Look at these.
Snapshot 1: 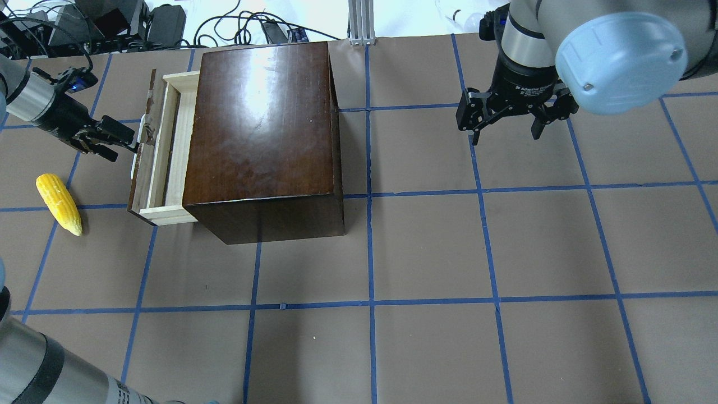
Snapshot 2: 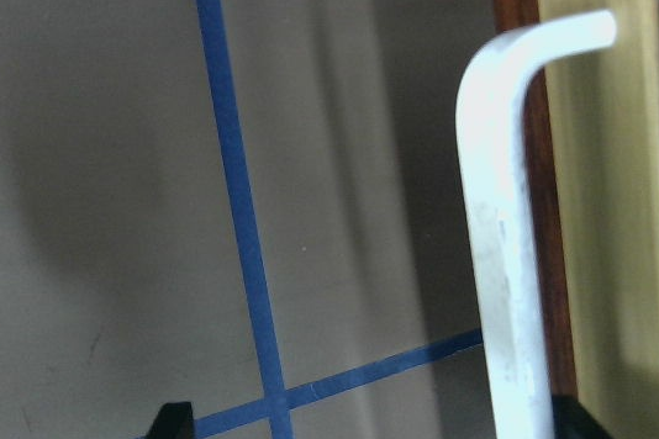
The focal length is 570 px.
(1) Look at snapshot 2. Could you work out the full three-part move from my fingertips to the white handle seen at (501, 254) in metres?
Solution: right: 0.028 meters / up: 0.051 meters / back: 0.028 meters
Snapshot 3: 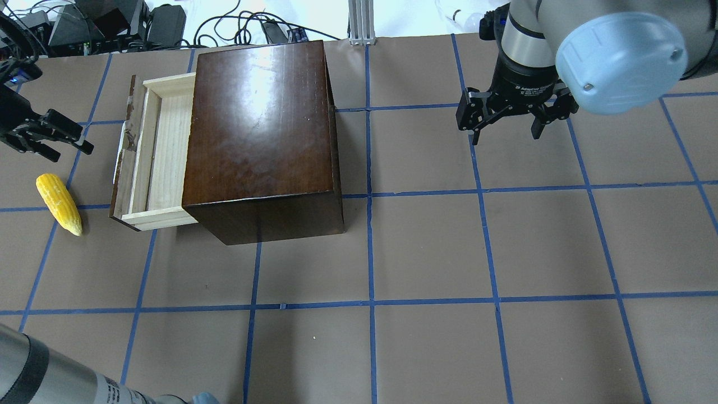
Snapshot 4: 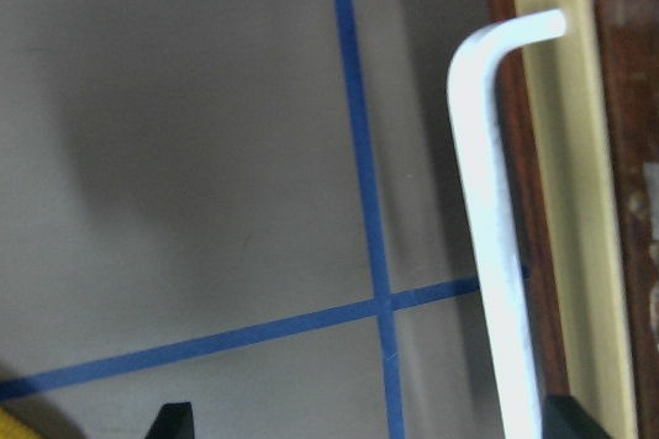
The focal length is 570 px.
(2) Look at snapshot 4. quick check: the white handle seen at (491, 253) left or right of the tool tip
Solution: right
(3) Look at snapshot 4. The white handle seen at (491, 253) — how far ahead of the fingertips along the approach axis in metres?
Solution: 0.016 meters
